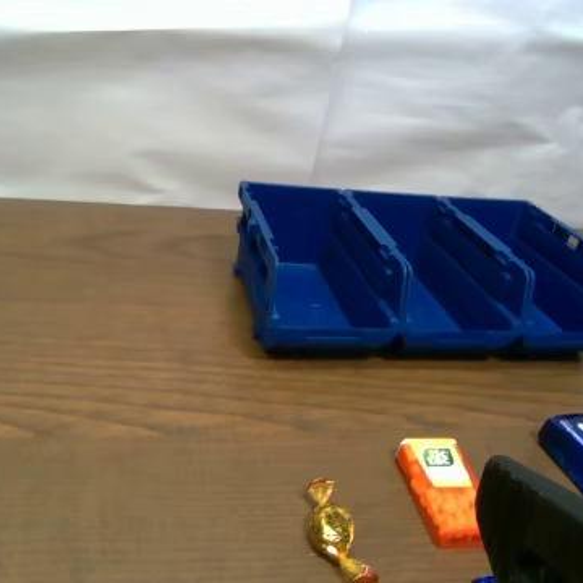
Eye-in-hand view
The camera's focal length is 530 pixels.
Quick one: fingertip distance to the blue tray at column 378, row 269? 332 mm
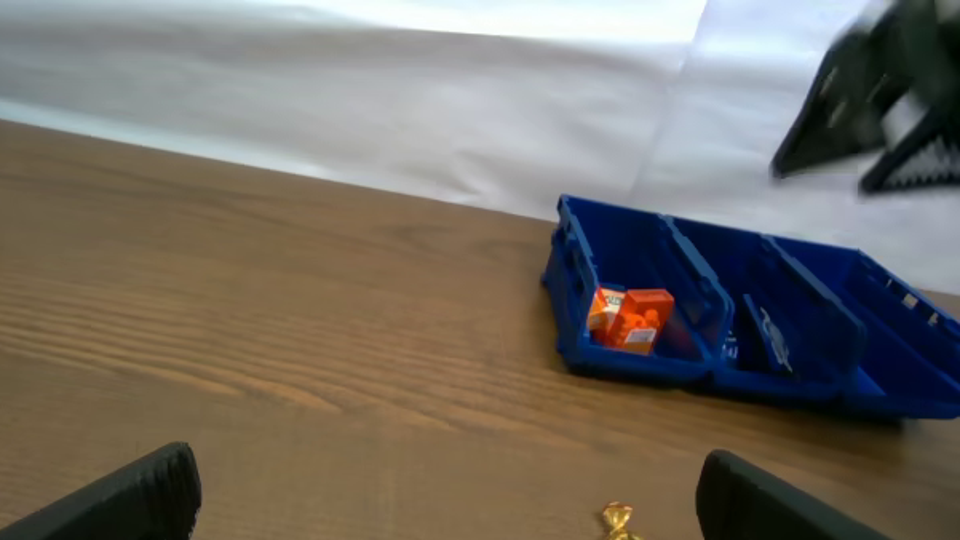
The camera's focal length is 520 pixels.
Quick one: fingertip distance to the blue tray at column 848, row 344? 398 mm
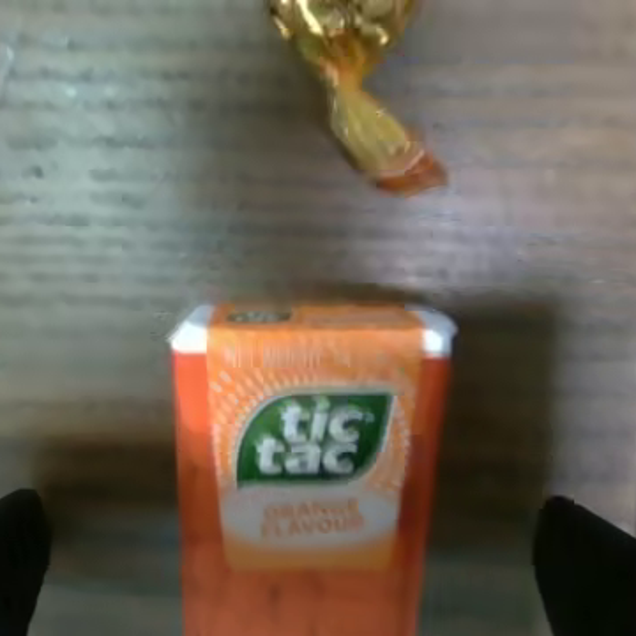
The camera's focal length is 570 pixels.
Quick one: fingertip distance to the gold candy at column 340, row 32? 76 mm
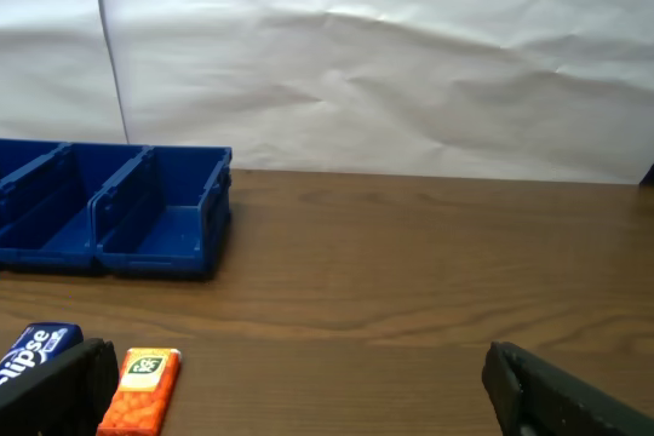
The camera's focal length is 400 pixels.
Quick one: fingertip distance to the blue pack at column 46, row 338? 263 mm
